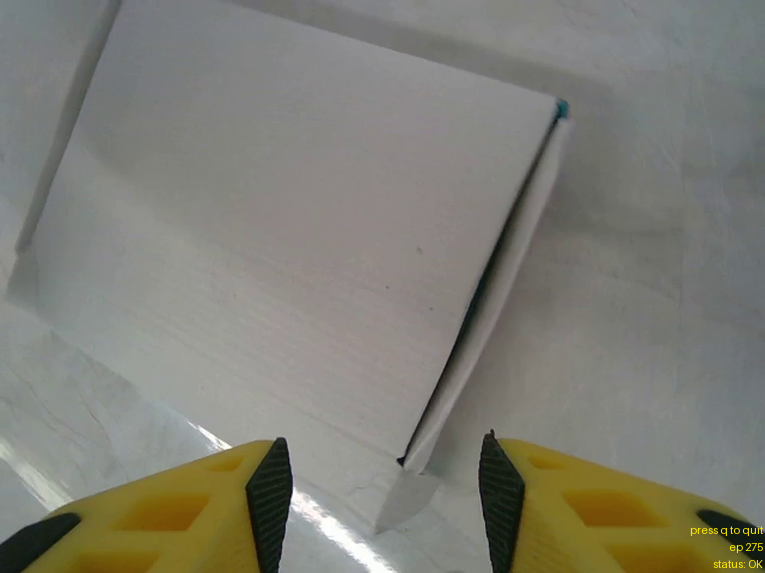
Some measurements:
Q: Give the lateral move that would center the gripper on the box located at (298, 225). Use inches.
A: Approximately 1.2 inches to the left.
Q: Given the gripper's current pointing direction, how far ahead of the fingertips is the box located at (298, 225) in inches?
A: 3.8 inches from the fingertips.
